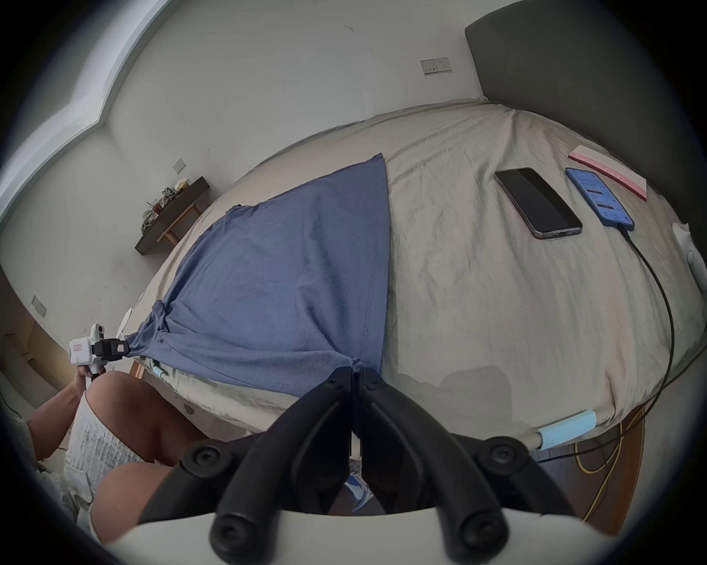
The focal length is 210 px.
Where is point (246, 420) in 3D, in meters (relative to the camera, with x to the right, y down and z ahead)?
(-0.100, 0.131, 0.154)

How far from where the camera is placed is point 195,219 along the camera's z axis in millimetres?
1404

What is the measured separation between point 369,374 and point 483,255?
168mm

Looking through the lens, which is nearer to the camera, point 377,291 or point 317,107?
point 377,291

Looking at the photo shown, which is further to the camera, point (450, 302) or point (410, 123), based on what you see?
point (410, 123)

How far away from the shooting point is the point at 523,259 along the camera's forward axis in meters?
0.161

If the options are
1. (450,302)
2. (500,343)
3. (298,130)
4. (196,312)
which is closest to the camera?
(500,343)

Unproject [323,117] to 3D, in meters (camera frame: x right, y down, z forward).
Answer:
(-0.192, -1.073, 1.081)

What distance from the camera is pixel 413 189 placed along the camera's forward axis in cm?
30.4

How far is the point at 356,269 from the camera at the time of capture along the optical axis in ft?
0.758

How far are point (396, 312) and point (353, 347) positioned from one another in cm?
5.0

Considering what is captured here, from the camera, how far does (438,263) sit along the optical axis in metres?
0.199

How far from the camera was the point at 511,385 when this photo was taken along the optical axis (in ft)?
0.354

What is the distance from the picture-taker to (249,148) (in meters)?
1.261

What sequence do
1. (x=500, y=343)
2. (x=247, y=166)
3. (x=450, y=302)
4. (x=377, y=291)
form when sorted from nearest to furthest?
(x=500, y=343), (x=450, y=302), (x=377, y=291), (x=247, y=166)

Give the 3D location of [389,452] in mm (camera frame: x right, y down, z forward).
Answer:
(14, 63, 61)

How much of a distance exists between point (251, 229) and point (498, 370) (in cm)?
50.9

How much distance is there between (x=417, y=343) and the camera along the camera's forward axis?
0.159 m

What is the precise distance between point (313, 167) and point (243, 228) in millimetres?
319

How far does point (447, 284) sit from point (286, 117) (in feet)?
5.019

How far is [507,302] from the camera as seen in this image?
0.145 m

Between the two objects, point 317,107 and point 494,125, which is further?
point 317,107

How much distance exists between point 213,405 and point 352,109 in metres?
1.499
